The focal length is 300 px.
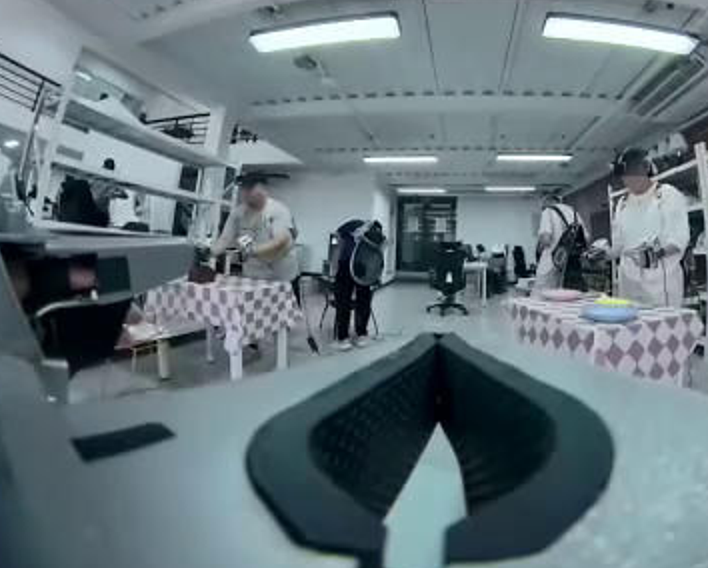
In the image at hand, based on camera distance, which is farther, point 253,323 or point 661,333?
point 253,323

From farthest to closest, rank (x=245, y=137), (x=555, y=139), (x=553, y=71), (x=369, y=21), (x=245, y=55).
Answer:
(x=245, y=137) → (x=555, y=139) → (x=245, y=55) → (x=553, y=71) → (x=369, y=21)

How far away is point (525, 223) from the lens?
5003mm

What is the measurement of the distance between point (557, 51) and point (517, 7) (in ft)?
2.494

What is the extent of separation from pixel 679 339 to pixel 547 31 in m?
1.982

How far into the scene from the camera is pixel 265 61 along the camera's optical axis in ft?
8.809

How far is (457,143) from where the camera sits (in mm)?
4445

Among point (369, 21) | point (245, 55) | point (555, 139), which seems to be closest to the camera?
point (369, 21)

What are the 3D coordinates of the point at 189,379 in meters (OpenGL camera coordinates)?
(-1.283, -0.776, -2.413)

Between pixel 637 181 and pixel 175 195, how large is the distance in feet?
12.792

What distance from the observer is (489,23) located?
1.634 metres

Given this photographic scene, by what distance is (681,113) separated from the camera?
5.750 ft

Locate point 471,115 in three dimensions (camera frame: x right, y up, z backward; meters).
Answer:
(1.525, 2.243, -3.391)

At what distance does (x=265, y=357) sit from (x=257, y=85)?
121.26 inches

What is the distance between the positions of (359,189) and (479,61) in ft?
12.996

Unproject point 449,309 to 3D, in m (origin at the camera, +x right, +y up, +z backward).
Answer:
(1.553, -0.466, -5.002)

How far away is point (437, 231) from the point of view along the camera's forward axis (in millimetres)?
5792

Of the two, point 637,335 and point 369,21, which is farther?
point 369,21

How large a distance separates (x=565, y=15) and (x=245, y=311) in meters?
2.800

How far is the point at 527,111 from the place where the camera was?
9.115ft

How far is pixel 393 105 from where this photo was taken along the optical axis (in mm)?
3262

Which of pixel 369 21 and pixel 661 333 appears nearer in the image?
pixel 661 333

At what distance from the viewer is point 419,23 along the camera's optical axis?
1.815m
